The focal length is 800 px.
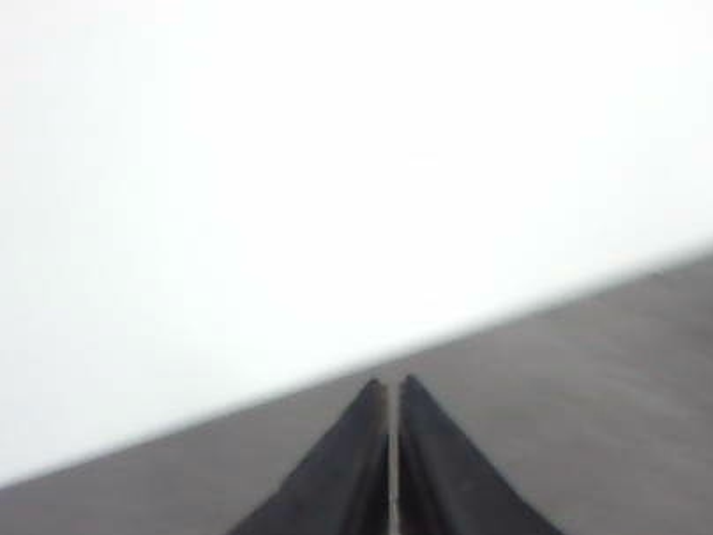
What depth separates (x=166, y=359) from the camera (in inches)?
28.90

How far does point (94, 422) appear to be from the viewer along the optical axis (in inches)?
28.87

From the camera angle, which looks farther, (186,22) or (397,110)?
(397,110)

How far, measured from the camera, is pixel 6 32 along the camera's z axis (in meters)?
0.597

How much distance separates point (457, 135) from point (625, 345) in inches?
10.06

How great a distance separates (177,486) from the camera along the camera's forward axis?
26.95 inches

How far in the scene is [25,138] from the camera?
0.629 metres

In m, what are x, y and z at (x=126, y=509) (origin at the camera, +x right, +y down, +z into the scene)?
(-0.183, 0.192, 0.668)

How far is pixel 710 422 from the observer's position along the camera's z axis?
630 millimetres

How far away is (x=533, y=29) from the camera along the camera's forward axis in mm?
737

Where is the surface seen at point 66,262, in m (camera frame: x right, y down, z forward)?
(-0.238, -0.005, 0.674)

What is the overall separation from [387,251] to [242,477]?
24.1 centimetres

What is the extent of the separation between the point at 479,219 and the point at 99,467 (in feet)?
1.365

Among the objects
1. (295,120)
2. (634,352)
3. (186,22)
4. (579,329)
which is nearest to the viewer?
(186,22)

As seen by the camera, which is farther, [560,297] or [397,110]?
[560,297]

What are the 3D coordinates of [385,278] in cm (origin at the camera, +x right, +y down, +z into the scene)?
(2.8, 1.0, 77.9)

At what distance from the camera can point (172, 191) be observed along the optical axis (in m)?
0.681

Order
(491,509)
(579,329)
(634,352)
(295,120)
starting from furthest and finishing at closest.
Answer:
(579,329), (634,352), (295,120), (491,509)

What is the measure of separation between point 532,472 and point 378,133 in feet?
1.045

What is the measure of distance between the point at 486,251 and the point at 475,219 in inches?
1.48

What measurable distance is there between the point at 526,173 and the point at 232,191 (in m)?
0.295

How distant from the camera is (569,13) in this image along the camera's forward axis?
2.438 feet

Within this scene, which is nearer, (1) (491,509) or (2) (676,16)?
(1) (491,509)
